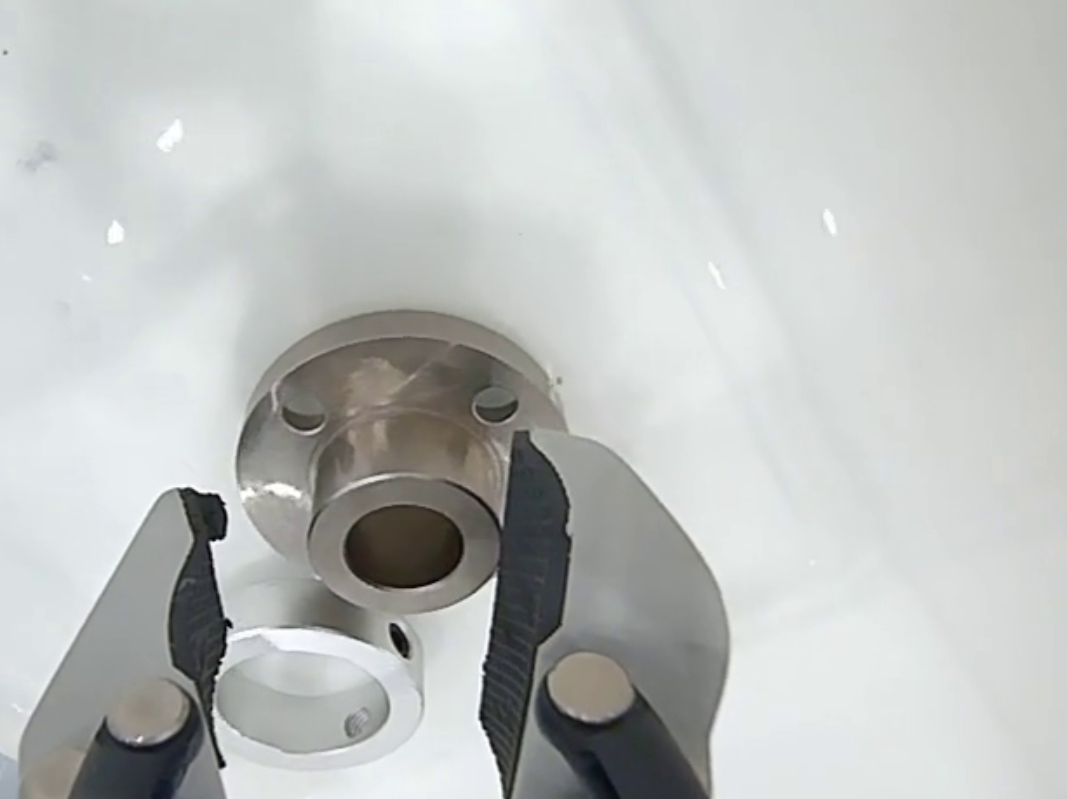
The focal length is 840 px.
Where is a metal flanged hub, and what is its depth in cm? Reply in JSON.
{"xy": [373, 446], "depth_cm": 12.1}
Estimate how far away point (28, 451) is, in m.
0.148
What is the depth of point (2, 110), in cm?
10.9
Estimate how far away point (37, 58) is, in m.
0.104
